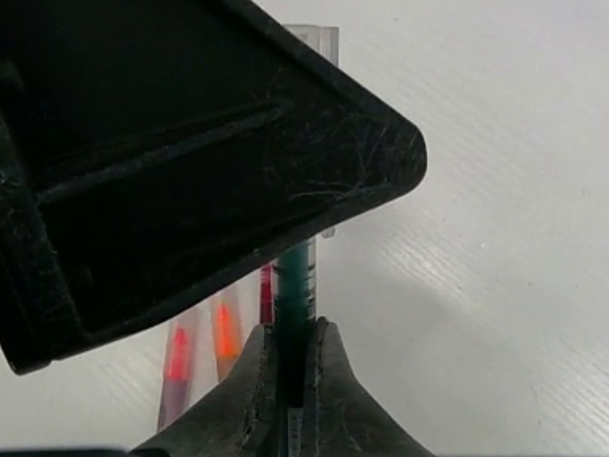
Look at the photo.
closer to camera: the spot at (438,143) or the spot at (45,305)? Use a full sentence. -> Weighing the spot at (438,143) against the spot at (45,305) for camera distance, the nearer is the spot at (45,305).
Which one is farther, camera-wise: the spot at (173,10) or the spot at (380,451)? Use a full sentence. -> Of the pair the spot at (173,10) and the spot at (380,451), the one farther out is the spot at (173,10).
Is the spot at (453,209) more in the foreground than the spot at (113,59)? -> No
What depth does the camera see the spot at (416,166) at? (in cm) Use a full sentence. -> From the viewpoint of this photo, the spot at (416,166) is 13.1 cm away.
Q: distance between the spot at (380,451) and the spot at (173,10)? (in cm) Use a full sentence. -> The vector from the spot at (380,451) to the spot at (173,10) has a length of 7.2 cm.
